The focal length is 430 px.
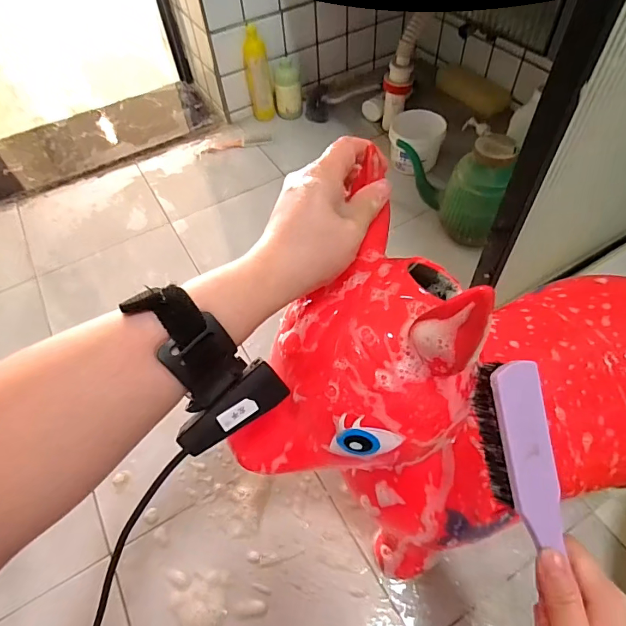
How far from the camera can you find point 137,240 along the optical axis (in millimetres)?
949

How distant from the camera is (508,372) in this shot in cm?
27.3

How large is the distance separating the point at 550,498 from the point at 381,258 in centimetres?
19.4

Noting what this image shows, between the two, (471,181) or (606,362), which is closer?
(606,362)

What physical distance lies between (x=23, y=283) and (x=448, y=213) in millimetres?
867

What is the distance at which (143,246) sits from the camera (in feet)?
3.059

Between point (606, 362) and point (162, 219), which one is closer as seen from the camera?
point (606, 362)

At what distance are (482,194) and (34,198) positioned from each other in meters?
0.996

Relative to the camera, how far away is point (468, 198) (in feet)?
2.540

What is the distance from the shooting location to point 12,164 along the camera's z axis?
111.5cm

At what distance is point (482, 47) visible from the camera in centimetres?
110.6

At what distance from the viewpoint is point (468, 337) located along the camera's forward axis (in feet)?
0.705

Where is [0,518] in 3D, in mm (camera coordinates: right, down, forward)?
(-129, 84, 177)

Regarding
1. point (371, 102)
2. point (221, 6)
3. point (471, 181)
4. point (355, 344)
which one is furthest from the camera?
point (371, 102)

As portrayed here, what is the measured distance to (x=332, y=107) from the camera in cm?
113.5

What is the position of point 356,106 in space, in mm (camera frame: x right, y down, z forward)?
(113, -541, 1123)

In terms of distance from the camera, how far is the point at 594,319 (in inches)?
17.55

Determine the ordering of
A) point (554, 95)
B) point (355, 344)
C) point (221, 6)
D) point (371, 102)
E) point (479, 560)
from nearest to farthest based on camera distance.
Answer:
point (355, 344), point (554, 95), point (479, 560), point (221, 6), point (371, 102)

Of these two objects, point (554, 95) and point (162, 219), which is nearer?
point (554, 95)

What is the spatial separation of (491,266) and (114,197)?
0.872 metres

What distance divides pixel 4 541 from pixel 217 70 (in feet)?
3.691

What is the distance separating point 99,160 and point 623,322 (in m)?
1.148

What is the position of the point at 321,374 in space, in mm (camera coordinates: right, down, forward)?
(5, 39, 274)
